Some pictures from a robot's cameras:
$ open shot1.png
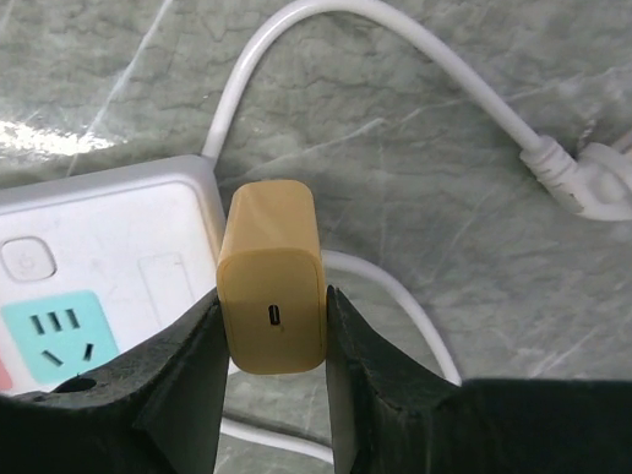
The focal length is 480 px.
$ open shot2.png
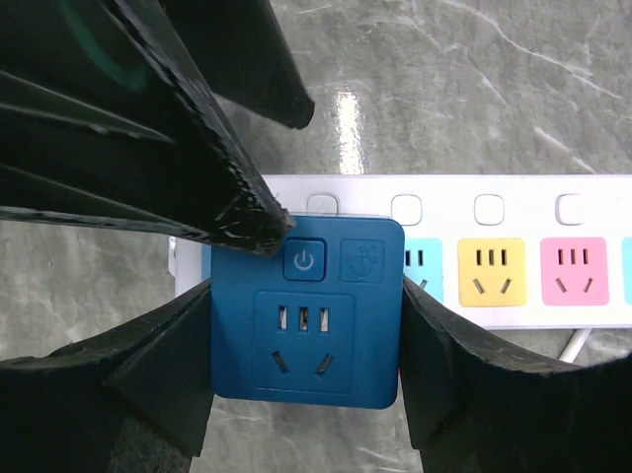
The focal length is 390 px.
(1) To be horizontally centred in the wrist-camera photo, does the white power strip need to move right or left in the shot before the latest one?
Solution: right
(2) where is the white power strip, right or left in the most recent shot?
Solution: right
